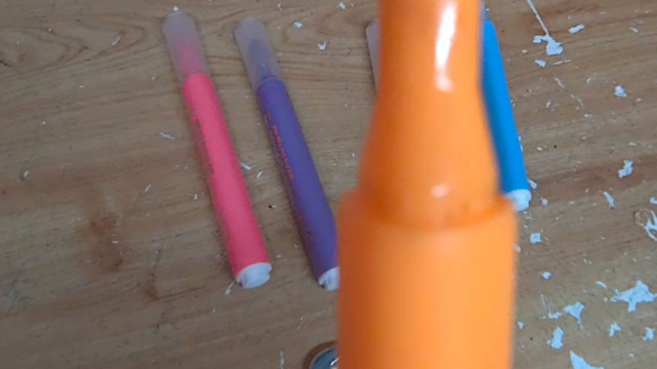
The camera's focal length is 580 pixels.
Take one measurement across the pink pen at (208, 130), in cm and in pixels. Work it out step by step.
Physical size ≈ 13.6 cm
Endpoints: (171, 13), (257, 286)
Apparent size = √((257 − 171)² + (286 − 13)²) = 286 px
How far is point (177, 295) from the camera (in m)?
0.24
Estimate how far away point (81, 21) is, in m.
0.29
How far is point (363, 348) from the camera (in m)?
0.05
